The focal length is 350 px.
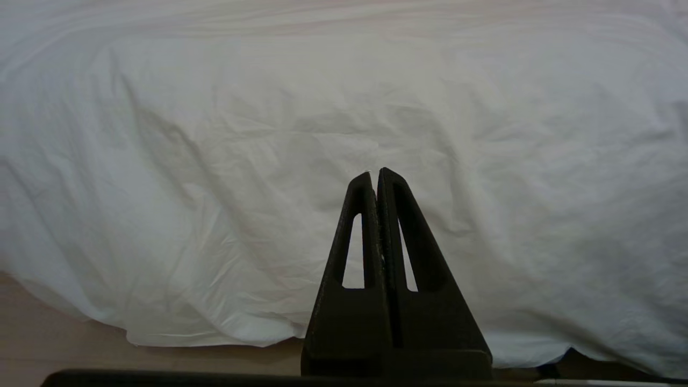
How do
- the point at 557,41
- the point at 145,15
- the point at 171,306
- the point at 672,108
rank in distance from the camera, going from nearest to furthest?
the point at 672,108 < the point at 557,41 < the point at 171,306 < the point at 145,15

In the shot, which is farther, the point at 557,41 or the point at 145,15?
the point at 145,15

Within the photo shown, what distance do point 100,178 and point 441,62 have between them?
0.476 m

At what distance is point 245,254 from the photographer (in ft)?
1.587

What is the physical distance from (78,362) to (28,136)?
1.772 ft

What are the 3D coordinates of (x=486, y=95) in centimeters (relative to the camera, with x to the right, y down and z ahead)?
(16.8, -12.2, 41.9)

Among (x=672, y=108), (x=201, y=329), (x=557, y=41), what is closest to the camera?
(x=672, y=108)

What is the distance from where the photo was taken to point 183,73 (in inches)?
18.03

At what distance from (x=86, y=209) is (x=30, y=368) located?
551mm

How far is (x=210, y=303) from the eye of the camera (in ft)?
1.628

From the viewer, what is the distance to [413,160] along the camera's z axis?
420mm

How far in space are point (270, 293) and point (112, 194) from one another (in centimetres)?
25.3

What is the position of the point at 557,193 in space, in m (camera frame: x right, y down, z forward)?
(0.245, -0.005, 0.407)

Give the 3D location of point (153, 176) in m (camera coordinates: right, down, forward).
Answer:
(-0.259, -0.028, 0.473)

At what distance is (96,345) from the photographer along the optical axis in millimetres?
787

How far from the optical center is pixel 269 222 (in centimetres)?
43.9

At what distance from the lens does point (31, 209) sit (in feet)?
1.670

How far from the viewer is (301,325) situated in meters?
0.519

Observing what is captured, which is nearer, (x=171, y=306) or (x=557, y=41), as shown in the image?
(x=557, y=41)

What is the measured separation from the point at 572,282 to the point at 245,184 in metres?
0.422

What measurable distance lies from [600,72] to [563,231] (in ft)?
0.642

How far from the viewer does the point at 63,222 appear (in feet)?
1.646

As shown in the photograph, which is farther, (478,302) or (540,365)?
(540,365)
